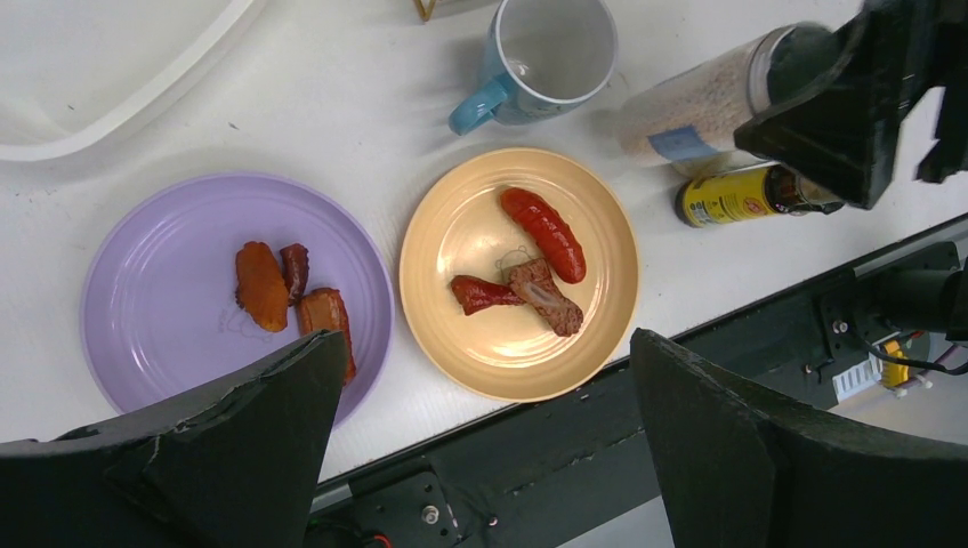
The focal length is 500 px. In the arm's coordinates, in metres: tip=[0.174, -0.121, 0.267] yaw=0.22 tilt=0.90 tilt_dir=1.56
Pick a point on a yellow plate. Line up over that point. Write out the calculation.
Yellow plate: at (495, 348)
Going straight down, the gripper lands at: (405, 300)
Offset right in the image ≈ 0.074 m
Offset up in the image ≈ -0.040 m
Image right, in the arm's axes = (cos(yaw), sin(yaw)) = (cos(0.22), sin(0.22)) = (0.976, 0.218)
Image up, in the arm's axes = (-sin(yaw), cos(yaw)) = (-0.218, 0.976)
Move = offset right × image right + offset up × image up = 0.074 × (0.976, 0.218) + (-0.040) × (-0.218, 0.976) = (0.081, -0.023) m
Target = tip + move = (0.174, -0.121) + (0.081, -0.023) = (0.255, -0.144) m
Distance to move = √(0.081² + (-0.023)²) = 0.084 m
Lined up before the move (within 0.02 m)? 0.084 ≥ 0.02, so no
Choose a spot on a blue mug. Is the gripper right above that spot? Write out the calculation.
Blue mug: at (553, 37)
Going straight down, the gripper lands at: (405, 300)
Offset right in the image ≈ 0.100 m
Offset up in the image ≈ 0.192 m
Image right, in the arm's axes = (cos(yaw), sin(yaw)) = (cos(0.22), sin(0.22)) = (0.976, 0.218)
Image up, in the arm's axes = (-sin(yaw), cos(yaw)) = (-0.218, 0.976)
Move = offset right × image right + offset up × image up = 0.100 × (0.976, 0.218) + 0.192 × (-0.218, 0.976) = (0.056, 0.209) m
Target = tip + move = (0.174, -0.121) + (0.056, 0.209) = (0.230, 0.088) m
Distance to move = √(0.056² + 0.209²) = 0.216 m
Lined up (within 0.02 m)? 0.216 ≥ 0.02, so no
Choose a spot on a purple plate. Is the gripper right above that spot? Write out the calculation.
Purple plate: at (169, 336)
Going straight down, the gripper lands at: (405, 300)
Offset right in the image ≈ -0.161 m
Offset up in the image ≈ -0.024 m
Image right, in the arm's axes = (cos(yaw), sin(yaw)) = (cos(0.22), sin(0.22)) = (0.976, 0.218)
Image up, in the arm's axes = (-sin(yaw), cos(yaw)) = (-0.218, 0.976)
Move = offset right × image right + offset up × image up = -0.161 × (0.976, 0.218) + (-0.024) × (-0.218, 0.976) = (-0.152, -0.059) m
Target = tip + move = (0.174, -0.121) + (-0.152, -0.059) = (0.022, -0.180) m
Distance to move = √((-0.152)² + (-0.059)²) = 0.163 m
Lined up (within 0.02 m)? 0.163 ≥ 0.02, so no
